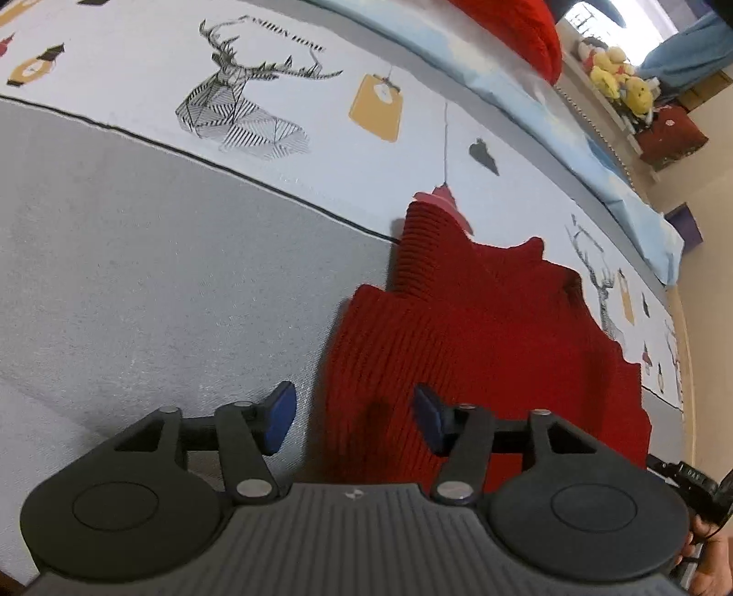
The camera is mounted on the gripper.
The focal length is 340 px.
(1) Taking 0.8 inches as the threshold, is the surface at 441,552 beyond it from the camera? (Y/N)
Solution: Y.
(2) How far does the surface at 265,336 lie from the point of view of this shot?
Solution: Approx. 8.5 inches.
(3) Find the grey bedspread and give the pixel. Answer "None" if you can't see it.
Solution: 138,276
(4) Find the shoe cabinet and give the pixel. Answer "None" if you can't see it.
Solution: None
